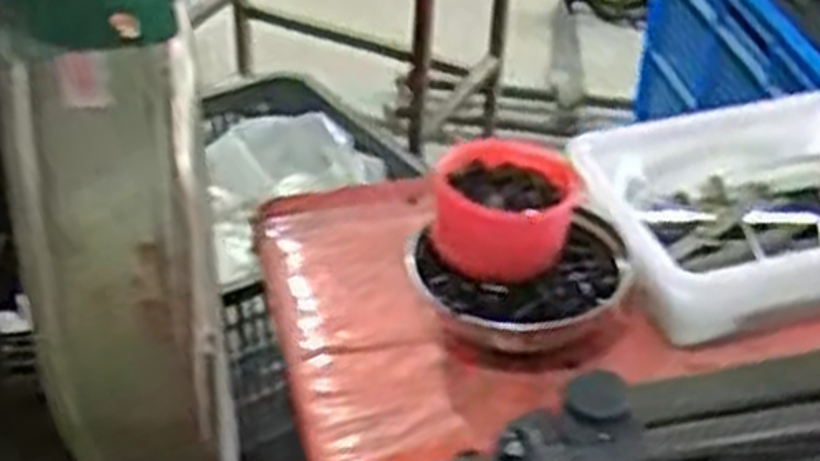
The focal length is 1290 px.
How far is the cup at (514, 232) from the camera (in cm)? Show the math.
Endpoints: (431, 202), (578, 202)
Real size ~ 10.0 cm
Size in pixels = 578 - 431 = 147 px
Distance = focal length * real size / size in pixels = 1290 * 10.0 / 147 = 87.8 cm
